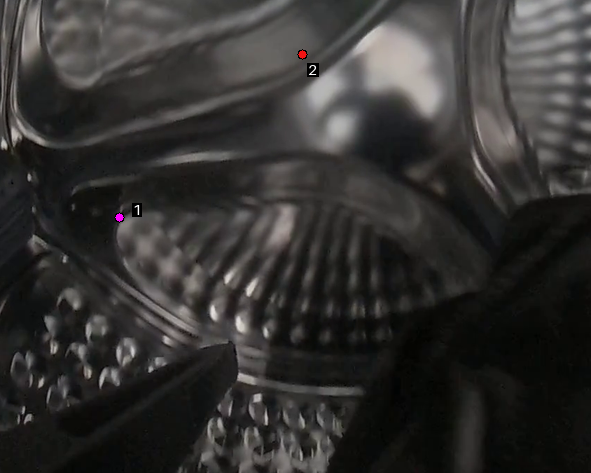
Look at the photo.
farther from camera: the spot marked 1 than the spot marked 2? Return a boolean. true
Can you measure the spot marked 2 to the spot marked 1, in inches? about 6.6 inches
